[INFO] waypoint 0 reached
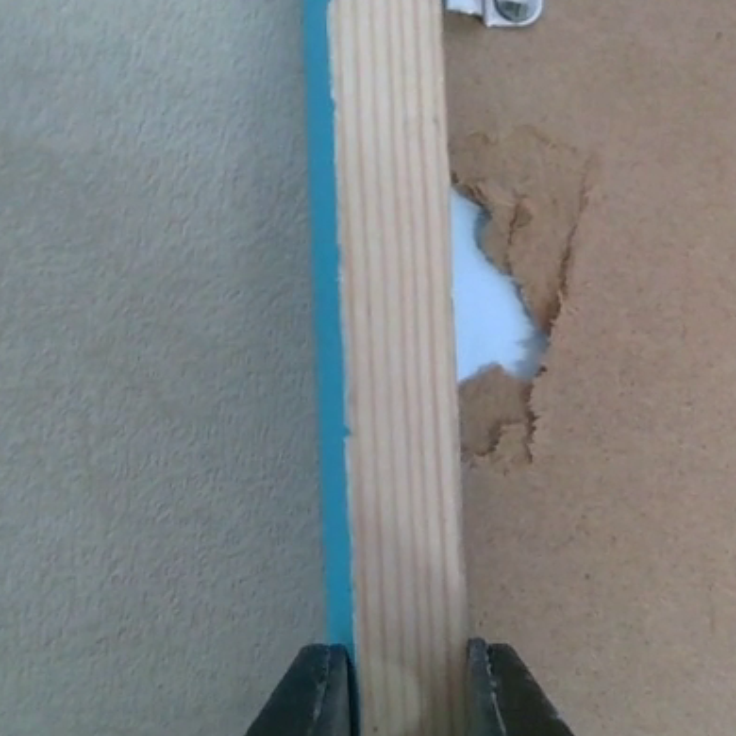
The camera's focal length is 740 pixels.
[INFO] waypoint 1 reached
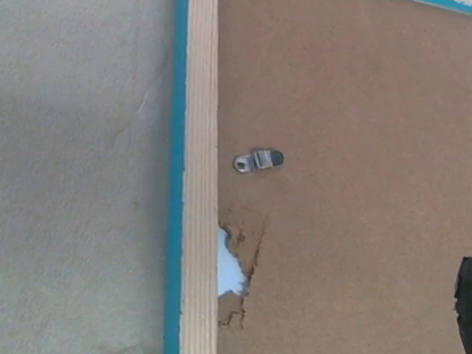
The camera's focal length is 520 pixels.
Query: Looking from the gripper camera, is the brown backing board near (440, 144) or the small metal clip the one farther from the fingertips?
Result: The brown backing board.
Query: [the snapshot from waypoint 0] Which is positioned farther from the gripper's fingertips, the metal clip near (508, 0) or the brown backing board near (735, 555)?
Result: The metal clip.
